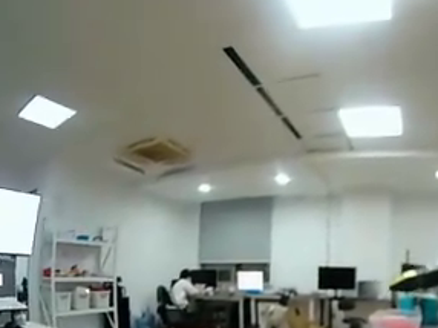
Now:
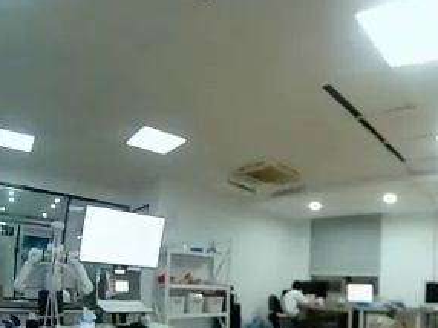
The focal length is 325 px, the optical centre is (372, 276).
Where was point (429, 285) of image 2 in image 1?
[322, 271]
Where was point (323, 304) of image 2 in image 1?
[213, 293]
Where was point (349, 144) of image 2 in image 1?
[244, 118]
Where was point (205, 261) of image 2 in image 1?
[92, 250]
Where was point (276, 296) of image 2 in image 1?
[165, 287]
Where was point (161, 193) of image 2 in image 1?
[49, 174]
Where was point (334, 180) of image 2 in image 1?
[226, 158]
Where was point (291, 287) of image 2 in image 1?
[180, 276]
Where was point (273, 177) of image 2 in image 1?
[163, 155]
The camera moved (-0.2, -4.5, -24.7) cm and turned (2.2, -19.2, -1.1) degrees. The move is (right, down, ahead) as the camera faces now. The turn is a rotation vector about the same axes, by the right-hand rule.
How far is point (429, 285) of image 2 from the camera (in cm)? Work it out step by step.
In image 1: (322, 271)
Lens distortion: small
Without the rotation = (322, 271) rotated by (-2.2, 19.2, 1.1) degrees = (432, 284)
Parallax in x = 432 - 429 = 3 px, too small to triangulate
Depth ~ 494.3 cm
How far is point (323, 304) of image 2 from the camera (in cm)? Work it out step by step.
In image 1: (213, 293)
Lens distortion: too large to triangulate
Depth ~ 546.3 cm
